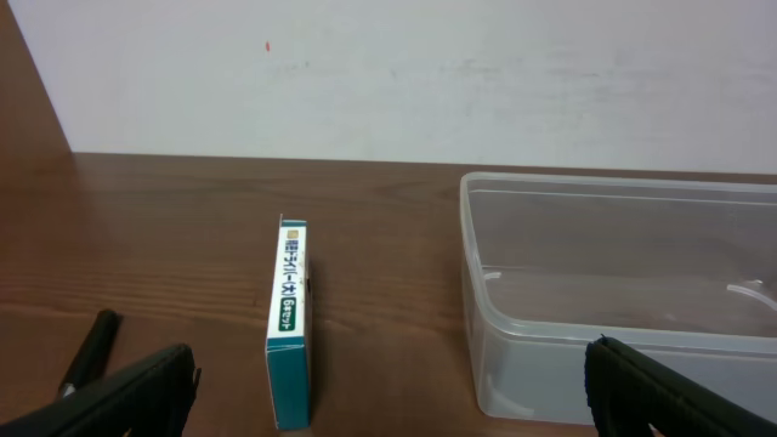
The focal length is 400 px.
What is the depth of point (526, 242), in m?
0.369
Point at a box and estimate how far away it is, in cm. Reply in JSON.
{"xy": [287, 347], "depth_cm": 21.5}
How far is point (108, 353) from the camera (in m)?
0.300
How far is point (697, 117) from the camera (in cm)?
54.6
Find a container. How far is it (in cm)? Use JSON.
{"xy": [633, 260], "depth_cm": 36.6}
